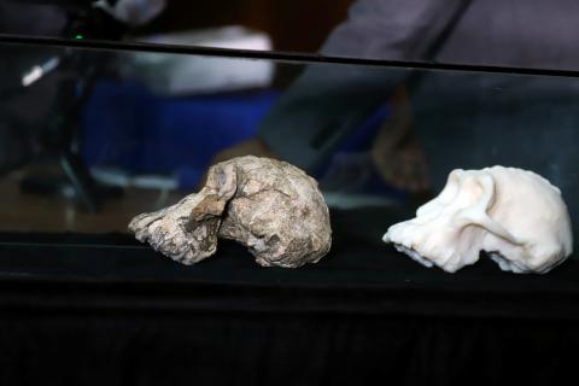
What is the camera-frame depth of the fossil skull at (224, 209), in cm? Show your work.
Edges: (128, 226), (332, 231)
Real size parallel to the image plane ≈ 18.7 cm
Size in pixels = √((332 - 128)² + (231 - 226)²) = 204 px
Focal length ≈ 1610 px
Distance from the camera = focal length × real size / size in pixels = 1610 × 18.7 / 204 = 147.6 cm
